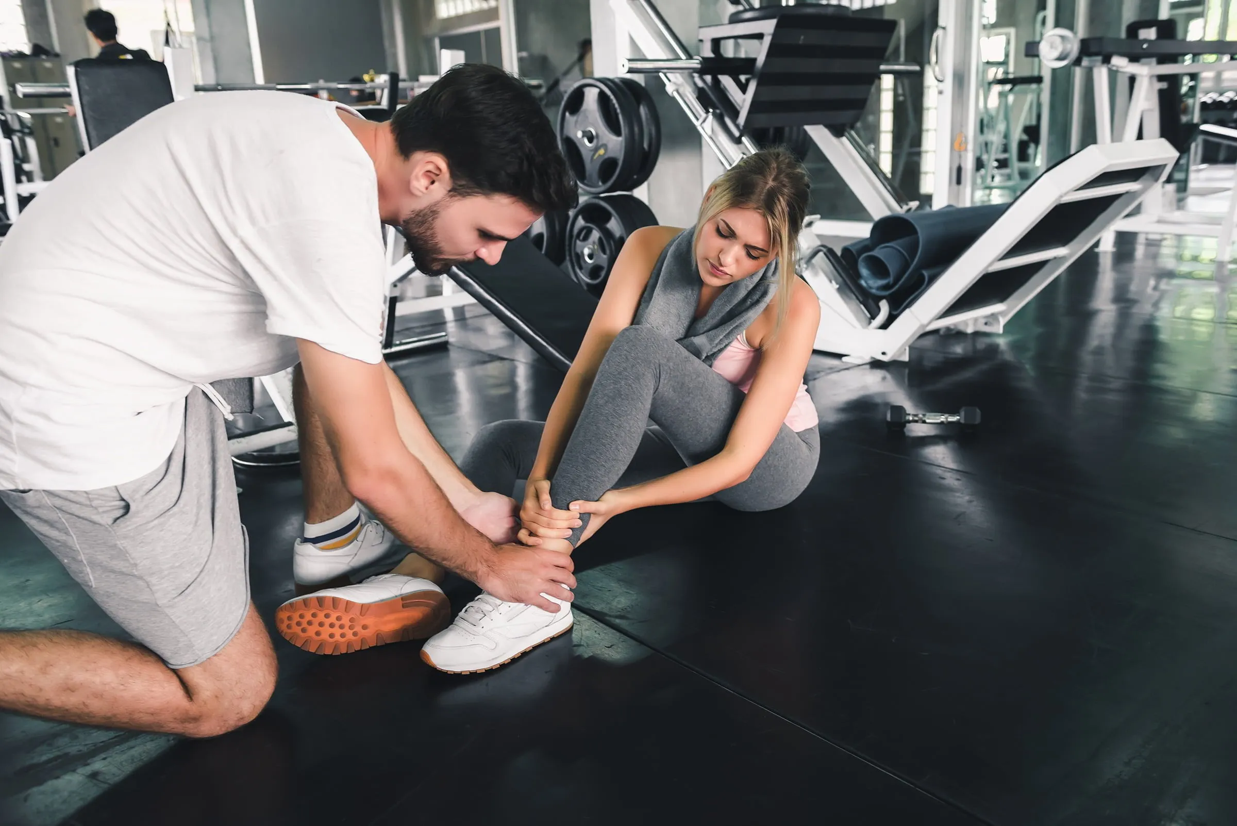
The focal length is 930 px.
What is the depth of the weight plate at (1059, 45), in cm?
405.1
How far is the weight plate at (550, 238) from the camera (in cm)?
401.6
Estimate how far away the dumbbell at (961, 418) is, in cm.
242.6
